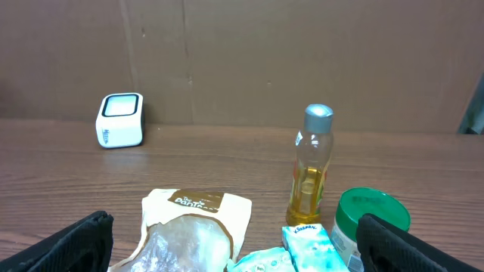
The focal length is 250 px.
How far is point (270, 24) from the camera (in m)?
0.530
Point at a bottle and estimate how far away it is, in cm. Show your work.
Position in the image: (314, 135)
Edge pixels: (294, 163), (327, 167)
Span in the image = sqrt((327 - 294)^2 + (167 - 163)^2) = 33 px
Actual span: about 3.8 cm
Depth = focal length * actual span / span in the image = 250 * 3.8 / 33 = 28.8 cm
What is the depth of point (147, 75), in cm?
60.5
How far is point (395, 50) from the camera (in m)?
0.528
